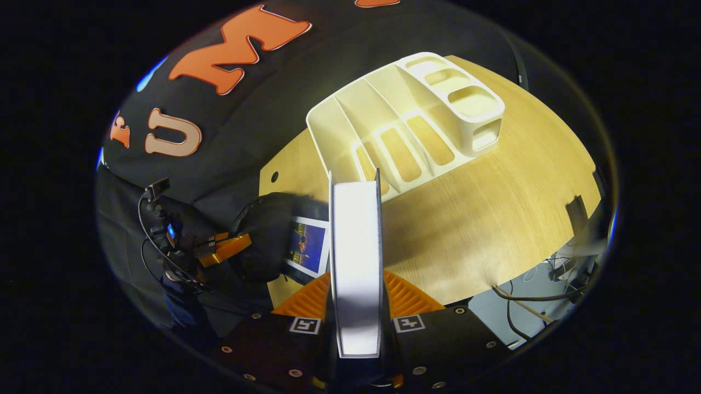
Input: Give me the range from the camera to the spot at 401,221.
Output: 34.3 cm
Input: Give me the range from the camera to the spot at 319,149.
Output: 32.7 cm
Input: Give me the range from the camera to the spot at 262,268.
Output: 35.1 cm
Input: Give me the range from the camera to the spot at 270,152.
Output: 71.6 cm
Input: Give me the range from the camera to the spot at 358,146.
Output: 46.4 cm
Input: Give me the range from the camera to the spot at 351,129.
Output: 42.0 cm
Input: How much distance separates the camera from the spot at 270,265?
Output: 37.4 cm
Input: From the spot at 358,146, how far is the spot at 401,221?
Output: 26.0 cm
